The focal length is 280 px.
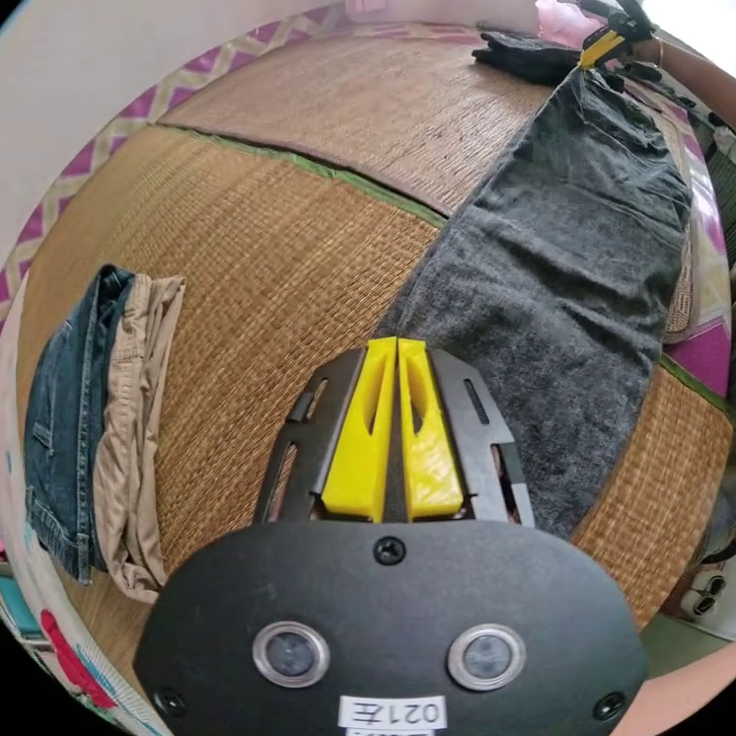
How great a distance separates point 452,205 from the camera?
1.063ft

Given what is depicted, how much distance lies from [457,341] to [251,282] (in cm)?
26.6

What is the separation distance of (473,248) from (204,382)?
0.36 meters

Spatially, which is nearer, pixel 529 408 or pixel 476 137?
pixel 529 408

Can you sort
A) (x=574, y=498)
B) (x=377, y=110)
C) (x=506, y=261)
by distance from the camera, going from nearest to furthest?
1. (x=574, y=498)
2. (x=506, y=261)
3. (x=377, y=110)

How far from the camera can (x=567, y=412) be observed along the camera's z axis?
0.23 metres

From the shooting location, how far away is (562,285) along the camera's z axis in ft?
0.87

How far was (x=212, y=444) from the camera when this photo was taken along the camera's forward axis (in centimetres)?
28.9

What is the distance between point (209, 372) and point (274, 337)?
9.7 cm

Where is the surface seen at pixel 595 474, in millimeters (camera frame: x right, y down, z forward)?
(215, 110, 203)

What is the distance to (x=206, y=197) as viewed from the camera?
432 mm

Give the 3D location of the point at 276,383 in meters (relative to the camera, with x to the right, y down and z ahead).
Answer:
(-0.098, 0.017, 0.293)

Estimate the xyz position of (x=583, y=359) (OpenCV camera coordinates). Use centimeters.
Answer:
(22.4, -0.4, 23.6)

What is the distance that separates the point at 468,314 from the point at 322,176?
0.33 metres

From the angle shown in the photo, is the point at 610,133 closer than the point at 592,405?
No

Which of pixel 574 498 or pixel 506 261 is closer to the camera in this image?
pixel 574 498

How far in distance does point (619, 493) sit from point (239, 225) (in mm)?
605

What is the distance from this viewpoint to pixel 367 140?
407 mm

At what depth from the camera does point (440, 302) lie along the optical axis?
0.28m

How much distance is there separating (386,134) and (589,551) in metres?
0.69

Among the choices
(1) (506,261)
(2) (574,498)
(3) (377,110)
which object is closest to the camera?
(2) (574,498)

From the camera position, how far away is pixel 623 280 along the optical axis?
0.810 feet

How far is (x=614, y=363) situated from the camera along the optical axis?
0.23m
